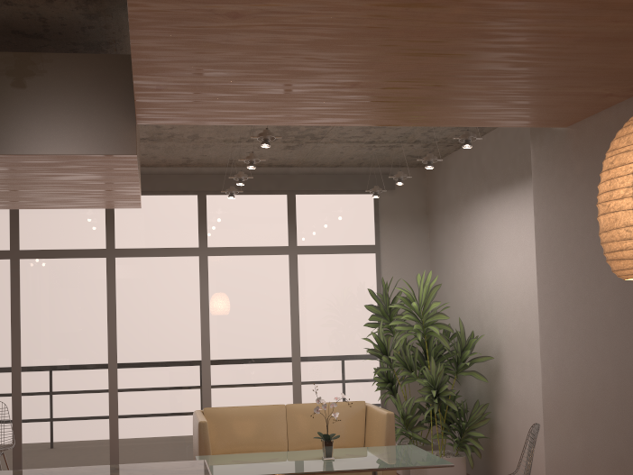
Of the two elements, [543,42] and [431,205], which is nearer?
[543,42]

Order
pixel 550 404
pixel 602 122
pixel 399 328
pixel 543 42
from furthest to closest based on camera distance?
pixel 399 328 > pixel 550 404 > pixel 602 122 > pixel 543 42

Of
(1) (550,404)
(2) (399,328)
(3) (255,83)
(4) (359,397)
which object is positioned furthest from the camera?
(4) (359,397)

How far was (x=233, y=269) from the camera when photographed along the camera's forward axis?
891 cm

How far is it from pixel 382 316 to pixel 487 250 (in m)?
1.56

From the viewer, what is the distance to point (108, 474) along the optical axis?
4001 millimetres

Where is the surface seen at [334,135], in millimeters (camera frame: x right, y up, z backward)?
(163, 965, -7657)

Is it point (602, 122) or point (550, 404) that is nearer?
point (602, 122)

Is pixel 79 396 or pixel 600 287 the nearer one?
pixel 600 287

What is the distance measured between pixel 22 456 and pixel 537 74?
6.79m

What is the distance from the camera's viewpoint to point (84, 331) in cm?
849

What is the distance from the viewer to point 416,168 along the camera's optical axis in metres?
9.48

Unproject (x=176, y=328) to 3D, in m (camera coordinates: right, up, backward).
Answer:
(-1.55, -1.01, -8.70)

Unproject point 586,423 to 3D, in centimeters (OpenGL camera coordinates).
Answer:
(159, -110, -475)

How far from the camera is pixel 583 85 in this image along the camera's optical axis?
13.4 ft

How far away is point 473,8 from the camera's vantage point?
2992 millimetres

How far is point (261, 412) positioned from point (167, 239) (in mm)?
2347

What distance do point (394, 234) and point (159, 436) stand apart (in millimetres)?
3524

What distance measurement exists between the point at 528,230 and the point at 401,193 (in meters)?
2.59

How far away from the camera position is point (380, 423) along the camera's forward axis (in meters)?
7.30

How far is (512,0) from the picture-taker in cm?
294

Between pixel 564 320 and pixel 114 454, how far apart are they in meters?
5.38

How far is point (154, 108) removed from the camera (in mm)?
4151
